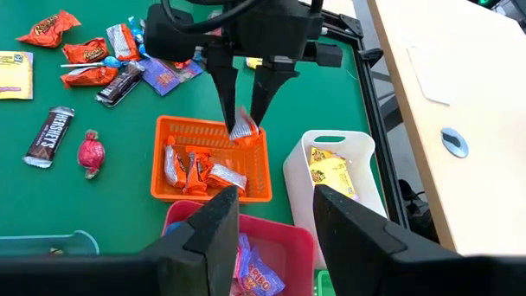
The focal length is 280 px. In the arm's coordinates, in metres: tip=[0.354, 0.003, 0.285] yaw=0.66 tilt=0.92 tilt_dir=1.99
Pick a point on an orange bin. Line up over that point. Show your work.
Orange bin: pixel (195, 132)
Going straight down, the gripper lands at: (186, 280)
Error right in the picture: about -0.012 m (as if seen from straight overhead; perspective puts the point's pixel right of the landing spot)
Error up in the picture: about 0.189 m
Picture right, in the arm's axes = (cos(yaw), sin(yaw)) = (cos(0.66), sin(0.66)) = (0.790, 0.613)
Picture up, in the arm's axes = (-sin(yaw), cos(yaw)) = (-0.613, 0.790)
Move = error right * picture right + error up * picture up = -0.012 * (0.790, 0.613) + 0.189 * (-0.613, 0.790) = (-0.125, 0.142) m
Goal = tip + move = (0.354, 0.003) + (-0.125, 0.142) = (0.229, 0.145) m
Distance to move = sqrt((-0.125)^2 + 0.142^2) = 0.189 m
Lined up before moving (within 0.02 m)? 0.189 >= 0.02, so no
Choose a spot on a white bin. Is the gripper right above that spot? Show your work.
White bin: pixel (354, 148)
Going straight down, the gripper lands at: (186, 280)
Error right in the picture: about 0.243 m
Error up in the picture: about 0.200 m
Picture right, in the arm's axes = (cos(yaw), sin(yaw)) = (cos(0.66), sin(0.66)) = (0.790, 0.613)
Picture up, in the arm's axes = (-sin(yaw), cos(yaw)) = (-0.613, 0.790)
Move = error right * picture right + error up * picture up = 0.243 * (0.790, 0.613) + 0.200 * (-0.613, 0.790) = (0.069, 0.307) m
Goal = tip + move = (0.354, 0.003) + (0.069, 0.307) = (0.423, 0.310) m
Distance to move = sqrt(0.069^2 + 0.307^2) = 0.315 m
Lined up (within 0.02 m)? 0.315 >= 0.02, so no
